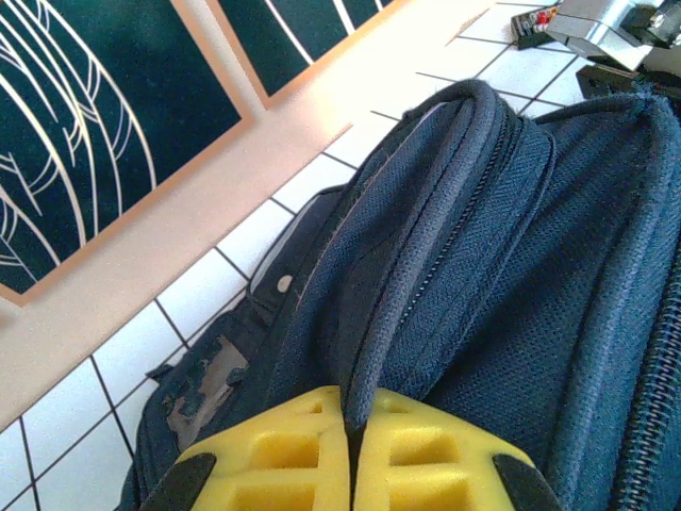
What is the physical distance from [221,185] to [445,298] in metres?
0.481

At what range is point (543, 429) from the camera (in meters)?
0.075

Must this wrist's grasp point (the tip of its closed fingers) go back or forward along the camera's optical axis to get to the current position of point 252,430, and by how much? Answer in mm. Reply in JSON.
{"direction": "back", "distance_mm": 22}

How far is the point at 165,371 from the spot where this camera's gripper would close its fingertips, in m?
0.415

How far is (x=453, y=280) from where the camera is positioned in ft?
0.291

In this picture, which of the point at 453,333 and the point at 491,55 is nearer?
the point at 453,333

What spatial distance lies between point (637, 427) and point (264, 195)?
21.03 inches

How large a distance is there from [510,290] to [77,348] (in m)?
0.551

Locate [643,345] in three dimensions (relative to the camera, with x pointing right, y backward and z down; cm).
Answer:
(5.8, -8.0, 1.7)

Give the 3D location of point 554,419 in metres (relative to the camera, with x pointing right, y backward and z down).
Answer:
(0.039, -0.075, 0.029)

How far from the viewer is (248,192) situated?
555mm

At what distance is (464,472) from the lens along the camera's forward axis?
0.060 meters

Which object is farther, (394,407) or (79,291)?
(79,291)

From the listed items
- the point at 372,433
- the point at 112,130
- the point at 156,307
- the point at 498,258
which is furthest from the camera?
the point at 156,307

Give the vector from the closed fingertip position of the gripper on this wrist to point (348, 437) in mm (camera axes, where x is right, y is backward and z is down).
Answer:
(0, 18, -2)

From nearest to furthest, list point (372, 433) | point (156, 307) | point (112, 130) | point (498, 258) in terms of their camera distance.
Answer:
point (372, 433) → point (498, 258) → point (112, 130) → point (156, 307)

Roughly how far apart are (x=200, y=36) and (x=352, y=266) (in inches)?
16.99

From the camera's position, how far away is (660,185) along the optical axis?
0.086m

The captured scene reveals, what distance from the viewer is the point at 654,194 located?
0.282 feet

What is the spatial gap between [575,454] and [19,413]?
2.010ft

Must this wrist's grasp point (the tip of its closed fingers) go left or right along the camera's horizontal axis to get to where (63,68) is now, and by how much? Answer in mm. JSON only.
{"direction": "left", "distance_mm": 251}

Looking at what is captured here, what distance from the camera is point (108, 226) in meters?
0.463

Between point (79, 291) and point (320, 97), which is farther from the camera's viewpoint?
point (320, 97)

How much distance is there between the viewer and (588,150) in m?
0.104

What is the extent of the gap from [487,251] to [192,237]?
49.4cm

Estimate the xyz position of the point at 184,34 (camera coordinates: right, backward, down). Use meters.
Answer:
(-0.157, -0.427, -0.228)

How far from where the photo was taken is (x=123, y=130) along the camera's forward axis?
0.431m
